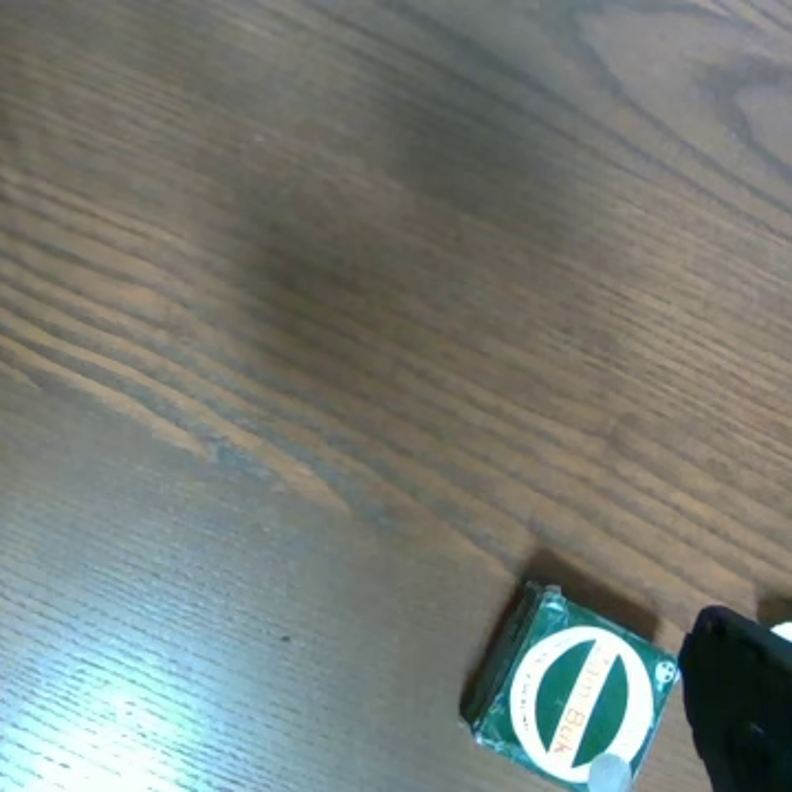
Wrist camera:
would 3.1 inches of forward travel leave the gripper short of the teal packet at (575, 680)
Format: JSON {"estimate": true}
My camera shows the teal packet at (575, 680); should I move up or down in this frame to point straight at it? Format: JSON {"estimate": "down"}
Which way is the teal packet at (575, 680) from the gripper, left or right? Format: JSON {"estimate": "right"}
